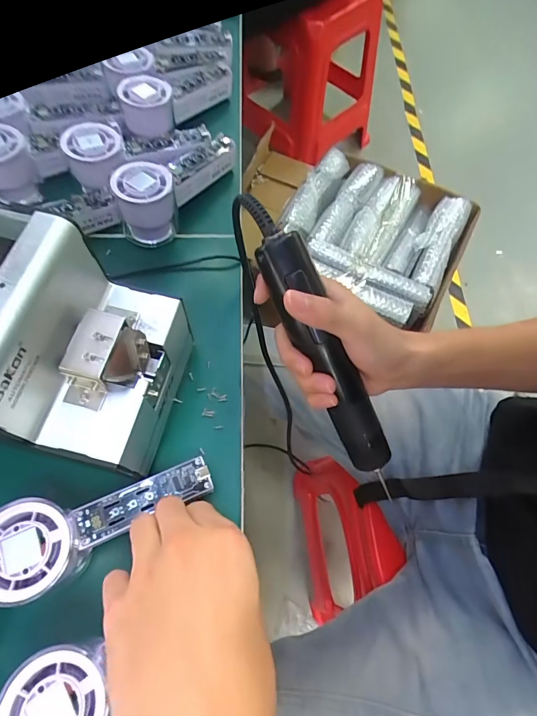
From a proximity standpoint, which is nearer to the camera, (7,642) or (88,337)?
(88,337)

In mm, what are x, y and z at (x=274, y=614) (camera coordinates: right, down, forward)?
(14, 573, 880)

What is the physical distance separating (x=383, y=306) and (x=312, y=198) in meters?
0.303

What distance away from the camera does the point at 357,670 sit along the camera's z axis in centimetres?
40.3

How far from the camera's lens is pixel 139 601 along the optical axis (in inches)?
7.26

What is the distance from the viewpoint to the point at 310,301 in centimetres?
25.4

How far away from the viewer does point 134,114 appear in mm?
416

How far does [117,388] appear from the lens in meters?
0.255

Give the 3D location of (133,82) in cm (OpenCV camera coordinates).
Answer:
(-14.2, -29.0, 41.5)

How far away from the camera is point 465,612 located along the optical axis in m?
0.394

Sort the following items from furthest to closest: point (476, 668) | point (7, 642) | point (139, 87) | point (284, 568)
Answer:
point (284, 568), point (139, 87), point (476, 668), point (7, 642)

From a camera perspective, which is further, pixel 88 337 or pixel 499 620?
pixel 499 620

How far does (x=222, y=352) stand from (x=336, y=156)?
727 mm

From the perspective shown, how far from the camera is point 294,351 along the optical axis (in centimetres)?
29.1

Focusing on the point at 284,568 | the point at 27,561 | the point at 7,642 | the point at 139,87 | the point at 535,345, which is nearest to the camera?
the point at 27,561

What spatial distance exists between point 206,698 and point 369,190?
37.47 inches

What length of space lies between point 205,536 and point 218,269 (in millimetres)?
257

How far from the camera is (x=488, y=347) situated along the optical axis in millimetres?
324

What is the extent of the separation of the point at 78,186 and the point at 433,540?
1.778 ft

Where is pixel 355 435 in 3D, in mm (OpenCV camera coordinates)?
(67, 60, 305)

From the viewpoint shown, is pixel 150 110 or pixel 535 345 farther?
pixel 150 110

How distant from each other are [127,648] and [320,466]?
71.9 centimetres

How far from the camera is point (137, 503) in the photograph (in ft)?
0.887
